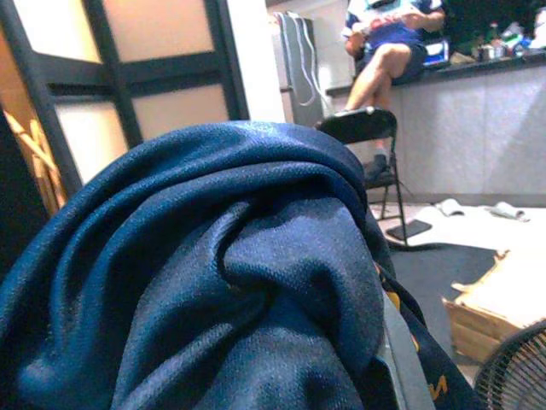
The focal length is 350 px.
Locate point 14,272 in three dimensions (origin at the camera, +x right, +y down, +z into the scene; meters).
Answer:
(-0.055, 0.015, 0.076)

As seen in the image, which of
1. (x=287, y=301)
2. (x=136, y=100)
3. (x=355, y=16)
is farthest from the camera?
(x=355, y=16)

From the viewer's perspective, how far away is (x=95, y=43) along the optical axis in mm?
898

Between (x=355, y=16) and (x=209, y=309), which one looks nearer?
(x=209, y=309)

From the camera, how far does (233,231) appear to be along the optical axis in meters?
0.071

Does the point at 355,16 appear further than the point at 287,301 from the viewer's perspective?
Yes

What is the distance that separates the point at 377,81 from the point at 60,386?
5.973ft

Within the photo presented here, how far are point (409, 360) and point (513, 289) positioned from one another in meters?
1.169

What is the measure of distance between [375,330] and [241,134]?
0.049 metres

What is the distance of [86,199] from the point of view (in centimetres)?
7.7

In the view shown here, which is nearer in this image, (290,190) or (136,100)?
(290,190)

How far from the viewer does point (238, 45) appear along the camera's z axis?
105.5cm

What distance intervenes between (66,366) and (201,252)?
1.60 inches

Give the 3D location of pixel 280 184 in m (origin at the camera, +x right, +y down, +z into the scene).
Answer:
(0.002, -0.004, 0.076)

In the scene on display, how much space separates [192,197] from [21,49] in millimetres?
728

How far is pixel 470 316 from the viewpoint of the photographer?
97.4 centimetres

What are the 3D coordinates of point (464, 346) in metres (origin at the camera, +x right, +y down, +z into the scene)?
(0.576, 0.428, 1.037)

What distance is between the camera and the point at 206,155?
79 millimetres

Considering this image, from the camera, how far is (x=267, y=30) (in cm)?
118.8

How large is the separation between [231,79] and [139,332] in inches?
41.96

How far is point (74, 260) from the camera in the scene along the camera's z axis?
7.5cm

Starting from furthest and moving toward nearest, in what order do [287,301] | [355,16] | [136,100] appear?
[355,16] → [136,100] → [287,301]

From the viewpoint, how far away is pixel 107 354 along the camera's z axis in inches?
3.05
